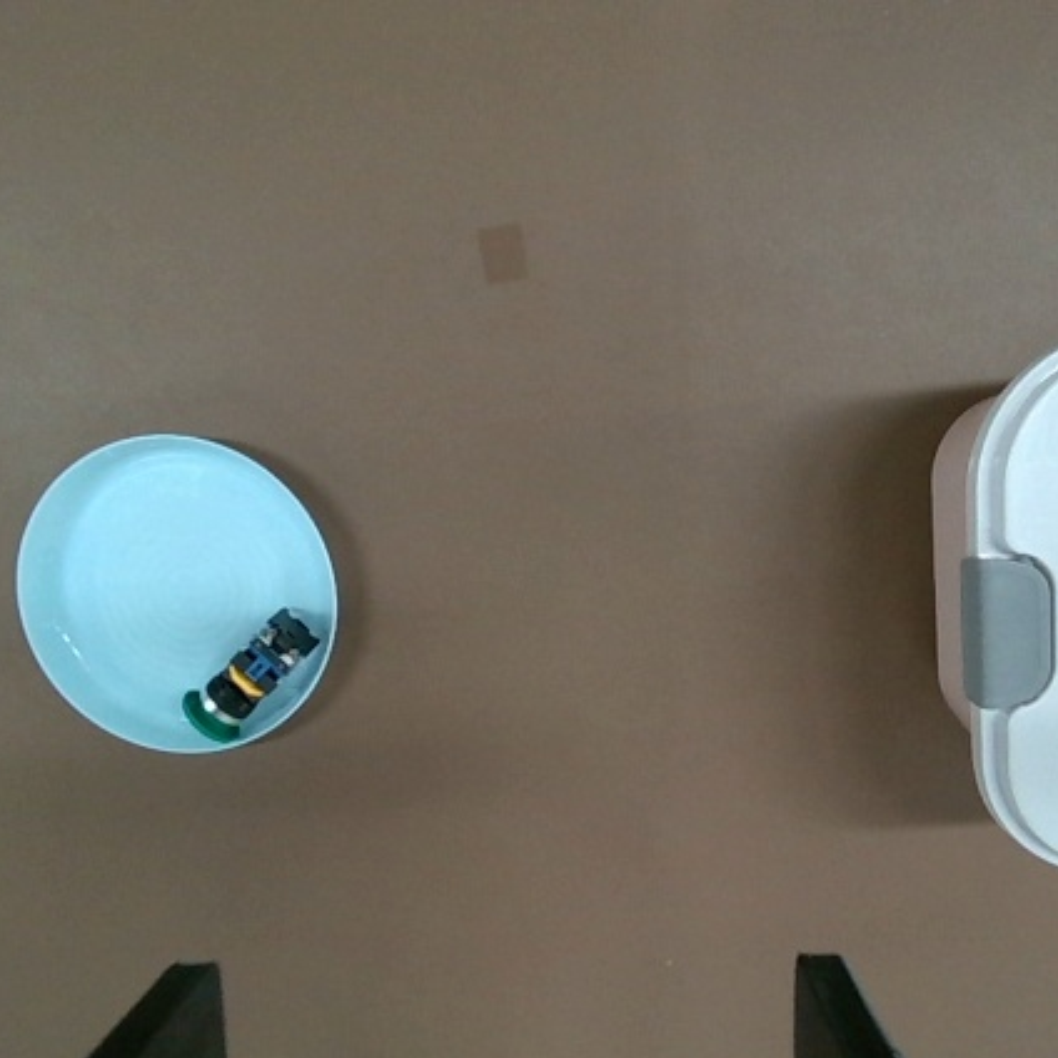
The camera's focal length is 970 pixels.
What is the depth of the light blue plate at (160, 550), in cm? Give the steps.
Physical size ≈ 18.1 cm
Edges: (18, 593), (335, 593)
Size in the image = 335 − 18 = 317 px
Depth = focal length × physical size ÷ size in the image = 970 × 18.1 ÷ 317 = 55.4 cm
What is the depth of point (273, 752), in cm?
58.3
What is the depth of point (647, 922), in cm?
59.9
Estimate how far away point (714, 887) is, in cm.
59.4
